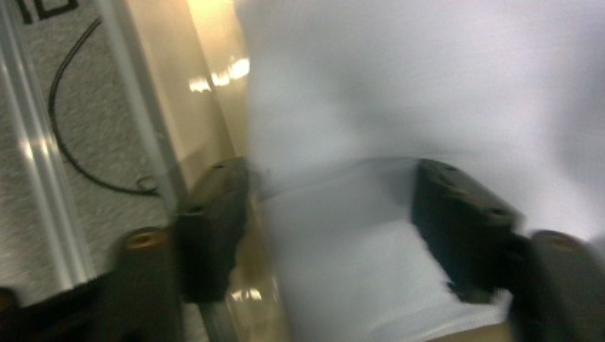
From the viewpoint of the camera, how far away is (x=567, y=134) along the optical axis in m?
0.161

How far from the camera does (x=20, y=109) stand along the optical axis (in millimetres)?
759

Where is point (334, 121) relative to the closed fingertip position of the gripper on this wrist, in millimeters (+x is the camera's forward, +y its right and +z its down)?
(37, 6, -30)

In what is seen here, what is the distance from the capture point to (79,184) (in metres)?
0.792

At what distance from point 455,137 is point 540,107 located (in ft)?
0.168

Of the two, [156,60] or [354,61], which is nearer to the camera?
[156,60]

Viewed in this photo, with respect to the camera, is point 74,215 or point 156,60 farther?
point 74,215

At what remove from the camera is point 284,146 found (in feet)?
0.485

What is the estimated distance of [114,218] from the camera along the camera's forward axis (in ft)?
2.600

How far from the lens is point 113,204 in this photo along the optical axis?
2.601 feet

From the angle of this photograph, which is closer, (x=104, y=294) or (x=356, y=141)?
(x=104, y=294)

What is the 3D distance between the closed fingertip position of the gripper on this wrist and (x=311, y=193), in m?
0.042

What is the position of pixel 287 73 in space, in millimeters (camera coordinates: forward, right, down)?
(148, -6, -46)

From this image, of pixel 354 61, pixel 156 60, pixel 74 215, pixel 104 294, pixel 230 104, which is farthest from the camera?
pixel 74 215

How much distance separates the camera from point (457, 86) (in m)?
0.152

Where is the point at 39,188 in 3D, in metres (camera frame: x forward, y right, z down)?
(0.761, -0.651, 0.046)

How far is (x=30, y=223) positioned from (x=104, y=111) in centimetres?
33.7

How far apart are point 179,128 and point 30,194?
932mm

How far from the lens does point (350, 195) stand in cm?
15.5

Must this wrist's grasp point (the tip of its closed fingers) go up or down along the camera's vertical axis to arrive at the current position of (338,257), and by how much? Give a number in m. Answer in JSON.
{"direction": "down", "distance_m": 0.038}

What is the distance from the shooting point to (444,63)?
149mm

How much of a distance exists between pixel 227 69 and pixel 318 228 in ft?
0.331

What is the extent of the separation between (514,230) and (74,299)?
96 millimetres

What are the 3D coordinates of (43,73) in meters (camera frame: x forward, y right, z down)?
(0.791, -0.665, -0.251)

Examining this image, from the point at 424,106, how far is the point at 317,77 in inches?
2.12

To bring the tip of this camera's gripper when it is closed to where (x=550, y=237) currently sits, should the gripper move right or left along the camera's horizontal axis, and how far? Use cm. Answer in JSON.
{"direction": "right", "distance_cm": 4.2}

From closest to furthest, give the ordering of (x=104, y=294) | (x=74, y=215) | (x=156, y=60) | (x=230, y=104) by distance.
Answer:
(x=104, y=294) → (x=156, y=60) → (x=230, y=104) → (x=74, y=215)
